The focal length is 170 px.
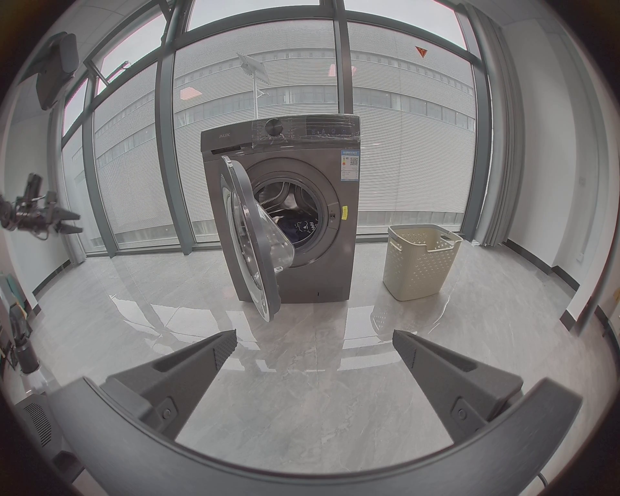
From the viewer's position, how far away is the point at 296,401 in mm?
436

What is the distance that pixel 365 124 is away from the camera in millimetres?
1078

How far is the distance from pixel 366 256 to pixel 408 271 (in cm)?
53.8

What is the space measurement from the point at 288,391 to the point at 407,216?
165.4 cm

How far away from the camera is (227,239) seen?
68.2cm

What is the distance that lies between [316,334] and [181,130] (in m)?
1.815

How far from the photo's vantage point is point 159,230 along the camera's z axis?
1415mm

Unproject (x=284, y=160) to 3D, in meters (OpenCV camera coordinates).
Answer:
(-0.093, -0.304, 0.547)

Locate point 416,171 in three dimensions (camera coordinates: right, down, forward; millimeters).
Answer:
(939, -677, 1269)

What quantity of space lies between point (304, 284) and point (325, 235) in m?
0.265

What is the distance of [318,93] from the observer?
3.256 ft

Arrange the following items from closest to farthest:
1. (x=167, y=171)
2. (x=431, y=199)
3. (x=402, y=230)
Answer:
(x=402, y=230) → (x=167, y=171) → (x=431, y=199)

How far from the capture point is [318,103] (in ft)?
3.383

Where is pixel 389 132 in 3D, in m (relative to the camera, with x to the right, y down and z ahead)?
(0.627, -0.921, 1.107)

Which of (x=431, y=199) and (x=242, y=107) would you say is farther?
(x=431, y=199)

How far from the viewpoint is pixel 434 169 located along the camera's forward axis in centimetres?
125.4

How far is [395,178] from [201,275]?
5.742 ft

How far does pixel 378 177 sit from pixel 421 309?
106.4cm

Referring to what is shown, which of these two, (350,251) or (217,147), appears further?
(350,251)

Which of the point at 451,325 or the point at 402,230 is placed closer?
the point at 451,325

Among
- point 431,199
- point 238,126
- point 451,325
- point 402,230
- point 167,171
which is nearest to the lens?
point 238,126

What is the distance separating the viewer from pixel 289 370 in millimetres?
542

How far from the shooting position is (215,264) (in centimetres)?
122.7
